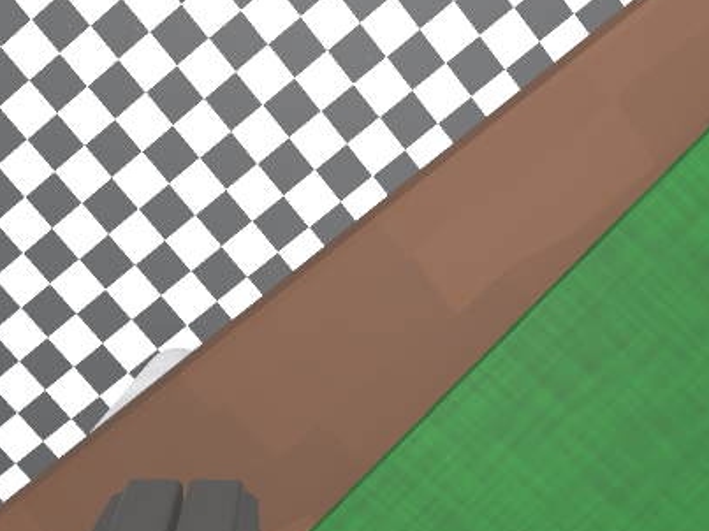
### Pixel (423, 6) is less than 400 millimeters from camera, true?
Nope

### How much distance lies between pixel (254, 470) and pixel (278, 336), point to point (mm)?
37 millimeters

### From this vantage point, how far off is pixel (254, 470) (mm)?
186 millimeters

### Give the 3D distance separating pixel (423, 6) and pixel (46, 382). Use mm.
640 millimeters

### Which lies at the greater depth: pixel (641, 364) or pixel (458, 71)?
Pixel (458, 71)

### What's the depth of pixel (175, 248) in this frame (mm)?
855 millimeters

